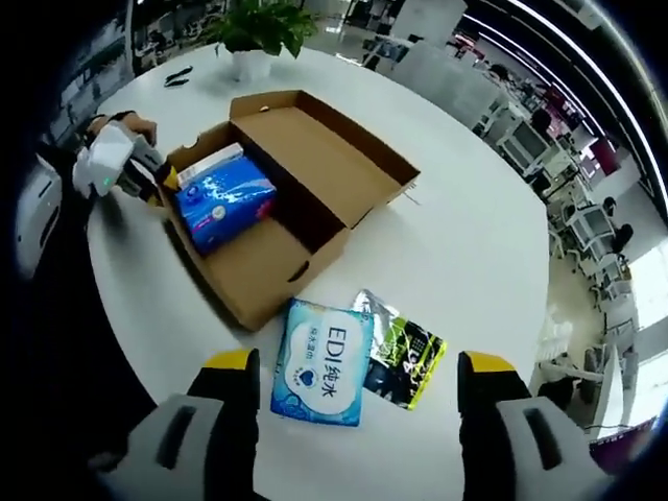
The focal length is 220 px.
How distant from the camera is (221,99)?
0.453m

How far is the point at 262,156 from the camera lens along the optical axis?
0.278 meters

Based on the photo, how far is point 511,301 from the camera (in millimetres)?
380

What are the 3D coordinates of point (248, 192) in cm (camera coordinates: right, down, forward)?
(-13.9, -8.6, 27.4)

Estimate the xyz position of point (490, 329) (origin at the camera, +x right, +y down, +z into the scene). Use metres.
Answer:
(0.268, 0.142, 0.338)

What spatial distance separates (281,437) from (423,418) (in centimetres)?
20.6

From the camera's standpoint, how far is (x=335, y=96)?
0.553 metres

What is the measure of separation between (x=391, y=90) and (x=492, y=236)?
672 mm

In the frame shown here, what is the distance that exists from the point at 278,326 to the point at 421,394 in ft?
0.754

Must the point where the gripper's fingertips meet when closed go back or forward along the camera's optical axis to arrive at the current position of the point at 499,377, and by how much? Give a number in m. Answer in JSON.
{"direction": "back", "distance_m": 0.061}

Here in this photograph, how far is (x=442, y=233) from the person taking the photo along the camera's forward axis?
0.403m

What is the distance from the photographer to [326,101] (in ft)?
1.723

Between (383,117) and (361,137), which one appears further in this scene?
(383,117)

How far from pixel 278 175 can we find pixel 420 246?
0.858ft

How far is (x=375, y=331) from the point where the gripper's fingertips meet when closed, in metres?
0.174

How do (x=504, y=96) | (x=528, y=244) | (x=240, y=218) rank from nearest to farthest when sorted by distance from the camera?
(x=240, y=218) < (x=528, y=244) < (x=504, y=96)

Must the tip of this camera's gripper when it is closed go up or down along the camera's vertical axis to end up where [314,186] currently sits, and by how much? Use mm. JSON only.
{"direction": "up", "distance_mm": 141}

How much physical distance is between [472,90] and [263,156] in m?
0.960

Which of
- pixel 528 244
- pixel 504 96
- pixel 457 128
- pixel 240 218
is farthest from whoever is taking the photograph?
pixel 504 96

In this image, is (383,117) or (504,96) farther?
(504,96)

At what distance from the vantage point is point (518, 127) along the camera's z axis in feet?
4.812

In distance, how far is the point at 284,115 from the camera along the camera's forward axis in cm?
34.1

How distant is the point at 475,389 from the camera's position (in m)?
0.064

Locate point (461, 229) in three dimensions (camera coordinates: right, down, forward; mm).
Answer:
(241, -54, 424)

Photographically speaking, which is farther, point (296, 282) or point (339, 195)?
point (339, 195)

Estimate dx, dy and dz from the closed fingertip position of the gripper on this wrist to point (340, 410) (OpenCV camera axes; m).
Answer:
(-0.020, 0.107, 0.059)

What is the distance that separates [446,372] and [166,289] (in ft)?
1.482
